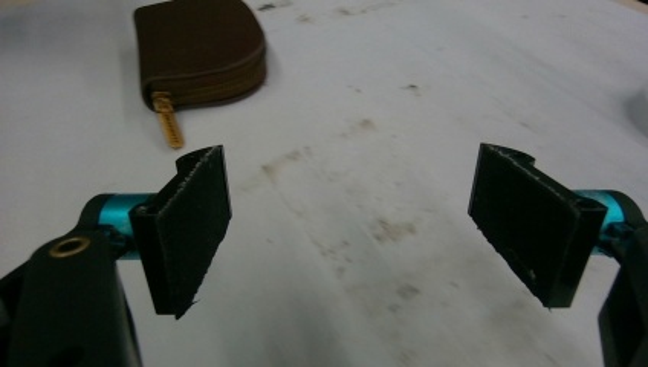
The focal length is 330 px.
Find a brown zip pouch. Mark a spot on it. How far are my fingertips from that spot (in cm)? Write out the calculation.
Where the fingertips would meet: at (349, 202), depth: about 11.2 cm
Brown zip pouch: at (200, 40), depth: about 22.1 cm
Forward = object depth - fingertip depth = 22.1 - 11.2 = 10.9 cm
Right of the fingertips: about -9.1 cm
Down from the fingertips: about -10.2 cm
Straight-line distance = sqrt(forward^2 + right^2 + down^2) = sqrt(10.9^2 + (-9.1)^2 + (-10.2)^2) = 17.5 cm
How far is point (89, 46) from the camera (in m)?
0.272
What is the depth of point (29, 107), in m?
0.225
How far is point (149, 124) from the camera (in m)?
0.212
